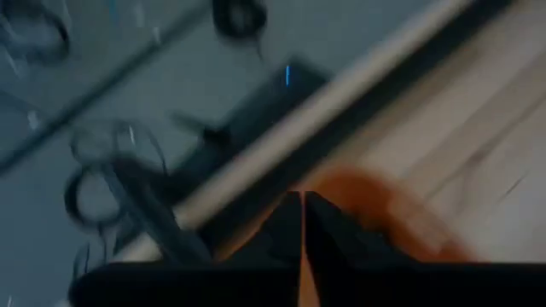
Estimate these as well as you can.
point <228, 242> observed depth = 0.180 metres
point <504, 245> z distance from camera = 0.169 metres
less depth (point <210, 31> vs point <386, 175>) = Point <386, 175>
